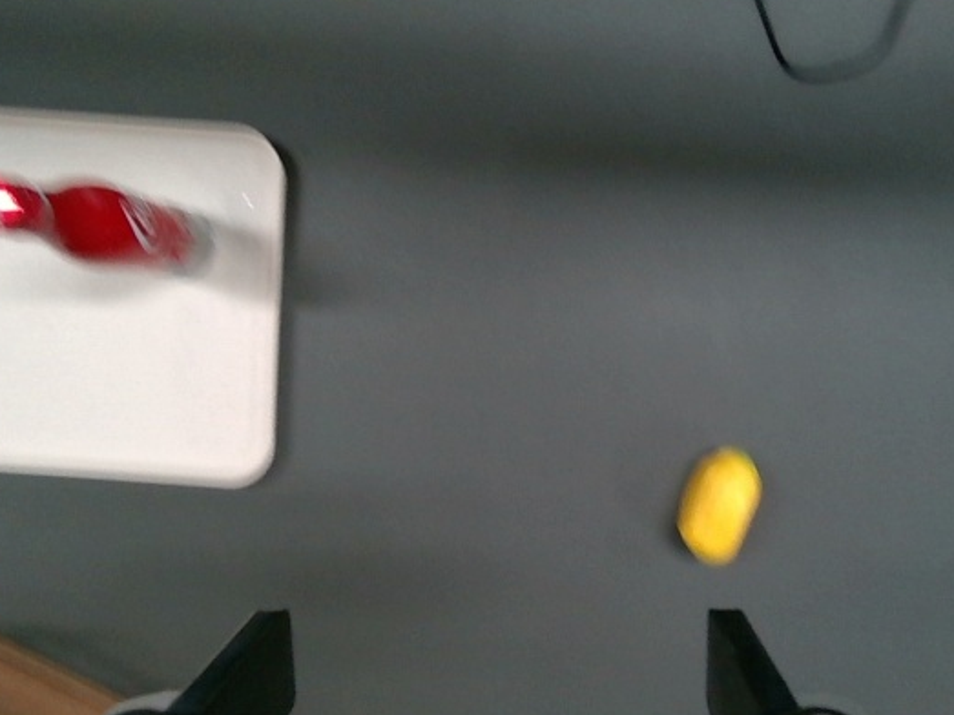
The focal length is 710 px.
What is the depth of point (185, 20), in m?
0.514
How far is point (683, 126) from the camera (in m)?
0.528
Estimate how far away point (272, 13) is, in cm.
51.5
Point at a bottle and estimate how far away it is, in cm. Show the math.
Position in the image: (103, 225)
Edge pixels: (80, 257), (86, 182)
Size in pixels = sqrt((86 - 80)^2 + (257 - 182)^2) = 75 px
Physical size: about 4.4 cm
Distance = focal length * physical size / size in pixels = 710 * 4.4 / 75 = 41.7 cm
